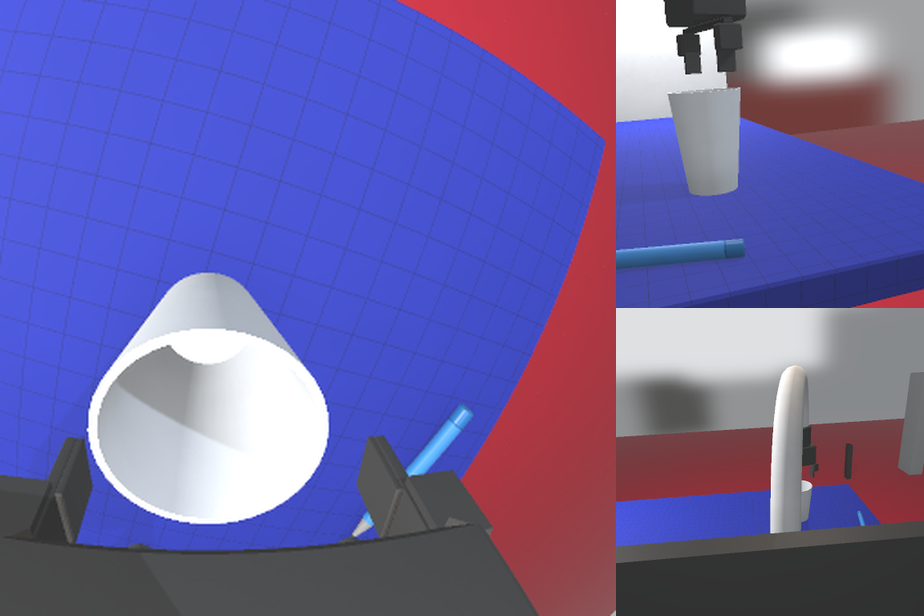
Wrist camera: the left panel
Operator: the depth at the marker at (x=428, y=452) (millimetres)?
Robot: The distance between the lens and the marker at (x=428, y=452) is 288 millimeters.
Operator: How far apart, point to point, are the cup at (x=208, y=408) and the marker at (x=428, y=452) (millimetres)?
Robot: The distance of the cup at (x=208, y=408) from the marker at (x=428, y=452) is about 170 millimeters.
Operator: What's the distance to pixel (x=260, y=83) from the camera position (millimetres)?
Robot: The distance between the lens and pixel (x=260, y=83) is 198 millimeters.
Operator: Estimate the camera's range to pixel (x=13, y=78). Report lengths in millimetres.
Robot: Pixel (x=13, y=78) sits 164 millimeters from the camera.
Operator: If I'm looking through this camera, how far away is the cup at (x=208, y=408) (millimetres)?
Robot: The cup at (x=208, y=408) appears at a camera distance of 200 millimeters.
